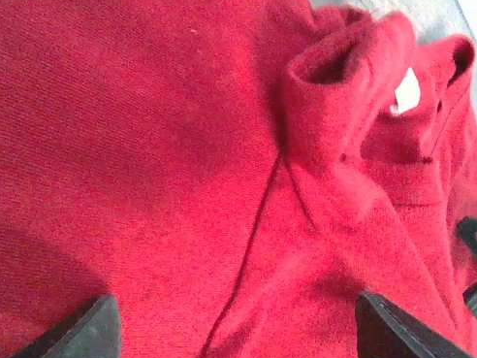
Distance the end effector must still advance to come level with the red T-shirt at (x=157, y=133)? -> Roughly 3.0 centimetres
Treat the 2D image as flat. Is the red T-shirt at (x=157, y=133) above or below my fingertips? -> Above
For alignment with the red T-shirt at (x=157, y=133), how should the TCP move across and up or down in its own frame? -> Left by 2.2 centimetres; up by 3.9 centimetres
